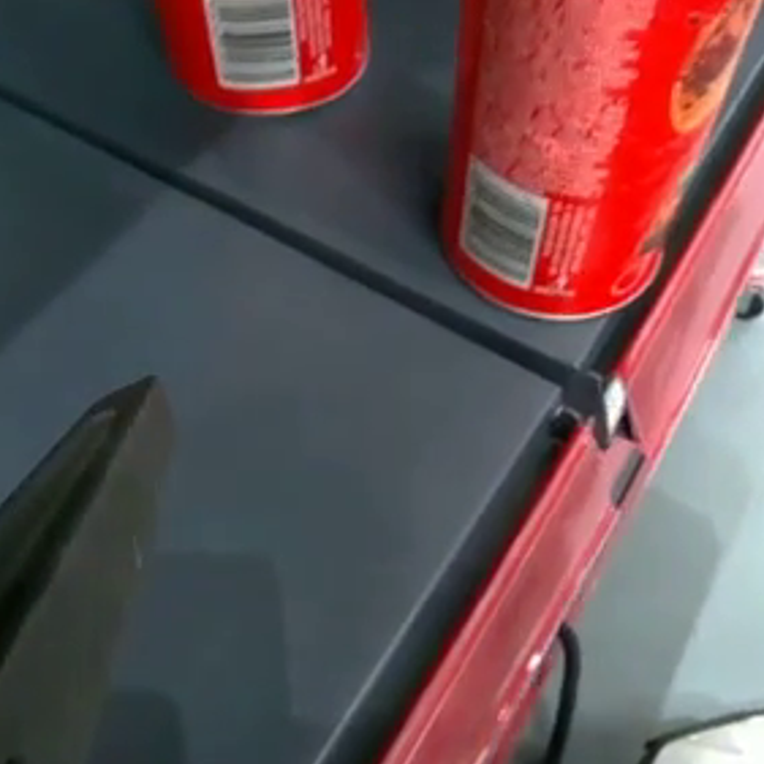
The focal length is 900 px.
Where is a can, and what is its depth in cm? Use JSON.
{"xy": [602, 31], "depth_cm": 18.6}
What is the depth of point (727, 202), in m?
0.29
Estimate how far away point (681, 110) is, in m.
0.20
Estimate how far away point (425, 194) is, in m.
0.28
